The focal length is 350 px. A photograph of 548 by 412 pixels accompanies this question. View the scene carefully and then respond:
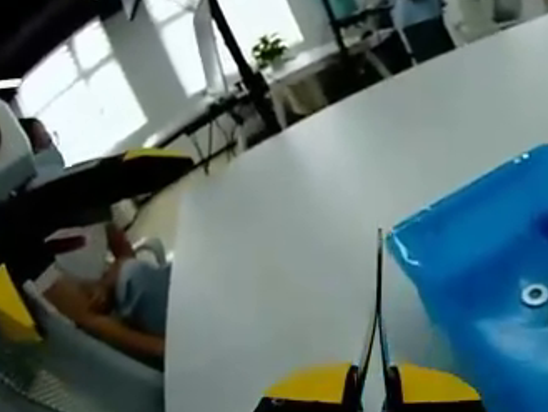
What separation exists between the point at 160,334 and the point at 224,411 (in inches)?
23.45

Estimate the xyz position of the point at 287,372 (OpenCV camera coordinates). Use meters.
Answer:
(0.003, 0.102, 0.200)

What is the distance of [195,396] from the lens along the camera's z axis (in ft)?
0.717

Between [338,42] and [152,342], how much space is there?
159.6cm

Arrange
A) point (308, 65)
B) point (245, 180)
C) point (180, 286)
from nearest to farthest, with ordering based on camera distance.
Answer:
point (180, 286), point (245, 180), point (308, 65)

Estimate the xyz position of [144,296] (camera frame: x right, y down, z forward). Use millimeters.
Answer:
(-301, 197, 739)

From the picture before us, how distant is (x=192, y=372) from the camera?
24.1 centimetres

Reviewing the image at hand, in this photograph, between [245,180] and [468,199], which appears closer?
[468,199]

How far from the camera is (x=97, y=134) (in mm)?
3953

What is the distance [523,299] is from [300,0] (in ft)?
15.047

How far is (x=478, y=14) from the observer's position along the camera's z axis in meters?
2.489

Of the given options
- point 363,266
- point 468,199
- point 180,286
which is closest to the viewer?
point 468,199

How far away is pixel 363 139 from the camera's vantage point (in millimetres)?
459

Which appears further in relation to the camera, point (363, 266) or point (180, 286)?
point (180, 286)

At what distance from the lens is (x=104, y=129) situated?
395.7 centimetres

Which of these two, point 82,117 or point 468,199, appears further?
point 82,117

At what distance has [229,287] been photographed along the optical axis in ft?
1.035

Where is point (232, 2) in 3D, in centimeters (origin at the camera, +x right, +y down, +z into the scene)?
(-64.8, -242.1, 377.1)

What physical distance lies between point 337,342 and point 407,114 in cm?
37.2

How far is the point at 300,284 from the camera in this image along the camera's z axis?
0.874 ft

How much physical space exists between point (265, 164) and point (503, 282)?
447mm

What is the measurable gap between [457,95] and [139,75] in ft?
13.737

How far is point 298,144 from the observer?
583 millimetres
